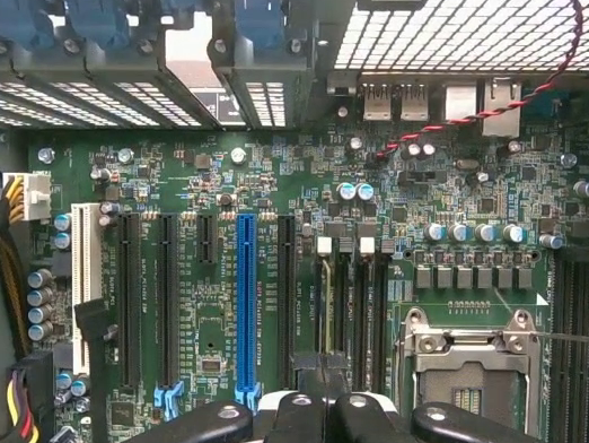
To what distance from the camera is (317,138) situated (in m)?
0.231

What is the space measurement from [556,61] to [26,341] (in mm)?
282

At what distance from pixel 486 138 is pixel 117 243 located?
18.9 cm

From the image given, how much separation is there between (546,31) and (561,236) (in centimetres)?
12.4

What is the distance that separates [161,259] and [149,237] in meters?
0.014

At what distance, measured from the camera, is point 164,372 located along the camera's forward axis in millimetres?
231

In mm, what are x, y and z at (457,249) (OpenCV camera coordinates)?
(85, 14, 234)

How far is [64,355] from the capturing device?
0.759ft

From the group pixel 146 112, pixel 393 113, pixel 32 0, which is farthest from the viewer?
pixel 393 113

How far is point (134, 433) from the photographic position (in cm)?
24.0

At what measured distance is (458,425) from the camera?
3.76 inches

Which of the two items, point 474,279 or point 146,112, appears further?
point 474,279

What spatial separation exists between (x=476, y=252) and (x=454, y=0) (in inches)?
5.68

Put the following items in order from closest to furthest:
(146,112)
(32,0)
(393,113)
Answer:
(32,0) < (146,112) < (393,113)

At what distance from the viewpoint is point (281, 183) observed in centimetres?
23.2

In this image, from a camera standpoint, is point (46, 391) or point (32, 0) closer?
point (32, 0)

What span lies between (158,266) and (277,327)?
7.0cm

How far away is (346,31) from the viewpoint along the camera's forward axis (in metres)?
0.148

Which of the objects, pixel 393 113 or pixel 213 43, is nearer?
pixel 213 43

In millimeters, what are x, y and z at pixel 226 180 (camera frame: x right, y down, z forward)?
(-36, -22, 231)

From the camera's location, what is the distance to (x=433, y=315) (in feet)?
0.773

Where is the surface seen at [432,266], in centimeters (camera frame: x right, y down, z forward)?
(7.2, 2.3, 23.3)

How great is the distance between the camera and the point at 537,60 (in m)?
0.178
